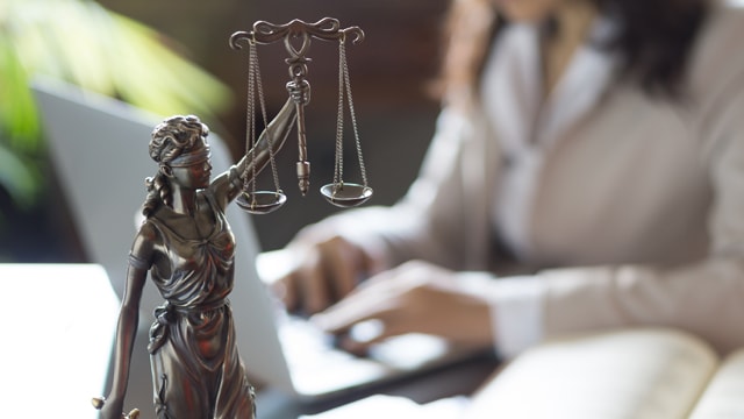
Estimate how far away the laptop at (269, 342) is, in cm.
103.7
